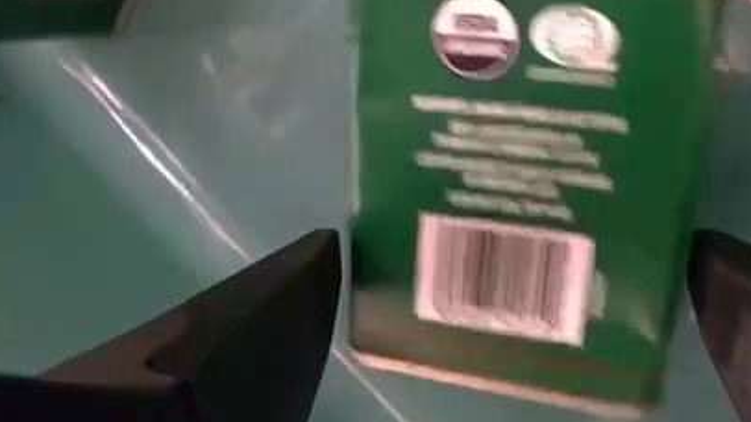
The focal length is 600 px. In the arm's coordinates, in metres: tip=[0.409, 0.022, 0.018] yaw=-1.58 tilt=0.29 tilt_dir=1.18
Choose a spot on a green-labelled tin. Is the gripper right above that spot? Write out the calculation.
Green-labelled tin: pixel (531, 150)
Where the gripper would land: (521, 259)
Error right in the picture ≈ 0.004 m
Error up in the picture ≈ 0.024 m
Picture right, in the arm's axes = (cos(yaw), sin(yaw)) = (cos(-1.58), sin(-1.58)) = (-0.009, -1.000)
Picture up, in the arm's axes = (-sin(yaw), cos(yaw)) = (1.000, -0.009)
Move = error right × picture right + error up × picture up = 0.004 × (-0.009, -1.000) + 0.024 × (1.000, -0.009) = (0.024, -0.004) m
Target = tip + move = (0.409, 0.022) + (0.024, -0.004) = (0.433, 0.018) m
Distance to move = √(0.024² + (-0.004)²) = 0.024 m
Lined up (within 0.02 m)? 0.024 ≥ 0.02, so no
